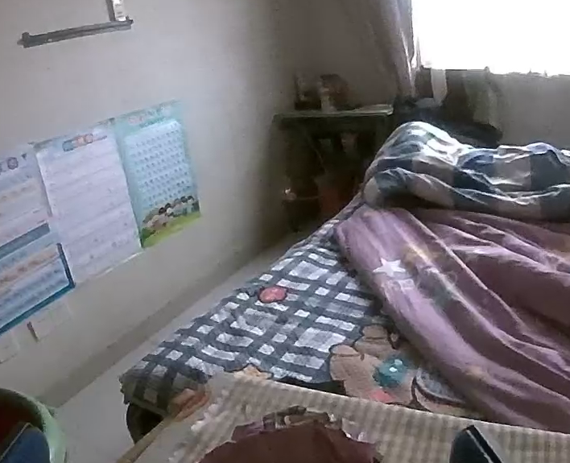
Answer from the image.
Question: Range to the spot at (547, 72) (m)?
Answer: 2.34 m.

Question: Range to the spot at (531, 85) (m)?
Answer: 2.42 m.

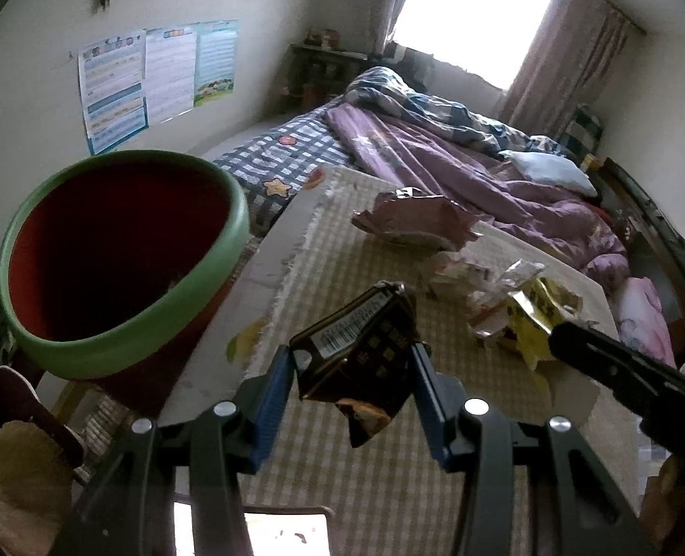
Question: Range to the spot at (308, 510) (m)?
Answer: 0.13 m.

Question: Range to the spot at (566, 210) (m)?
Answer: 1.00 m.

